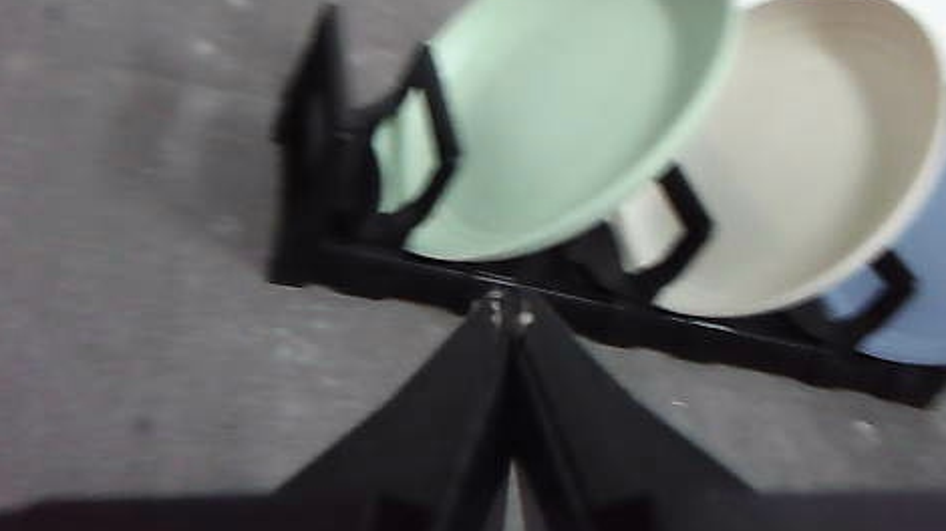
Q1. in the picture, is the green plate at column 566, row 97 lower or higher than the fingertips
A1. Higher

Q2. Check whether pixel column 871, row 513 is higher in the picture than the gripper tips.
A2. No

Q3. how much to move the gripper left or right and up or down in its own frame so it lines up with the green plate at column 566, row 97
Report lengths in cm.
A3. 2.6 centimetres to the right; 6.7 centimetres down

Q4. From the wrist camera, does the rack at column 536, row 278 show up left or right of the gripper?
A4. Right

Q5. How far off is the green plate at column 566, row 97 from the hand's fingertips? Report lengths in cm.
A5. 32.5 centimetres

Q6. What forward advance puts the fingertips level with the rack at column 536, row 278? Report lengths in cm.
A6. 28.3 centimetres

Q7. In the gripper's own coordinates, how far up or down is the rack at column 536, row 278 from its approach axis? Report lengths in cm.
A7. 14.8 centimetres down

